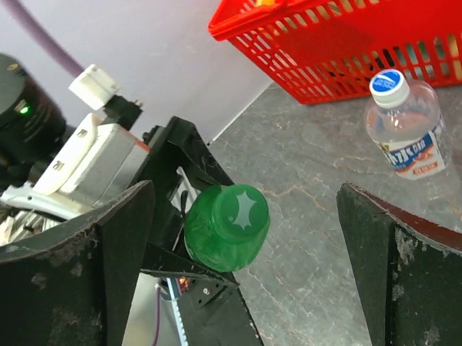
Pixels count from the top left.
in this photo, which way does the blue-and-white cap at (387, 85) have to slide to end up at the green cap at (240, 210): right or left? left
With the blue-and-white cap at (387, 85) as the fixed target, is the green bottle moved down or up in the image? up
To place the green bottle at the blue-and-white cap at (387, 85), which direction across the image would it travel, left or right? right
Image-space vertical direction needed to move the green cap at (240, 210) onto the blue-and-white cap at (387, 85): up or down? up
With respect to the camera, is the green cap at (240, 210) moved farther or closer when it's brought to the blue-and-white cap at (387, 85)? farther
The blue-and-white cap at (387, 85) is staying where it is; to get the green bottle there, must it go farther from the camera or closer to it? farther
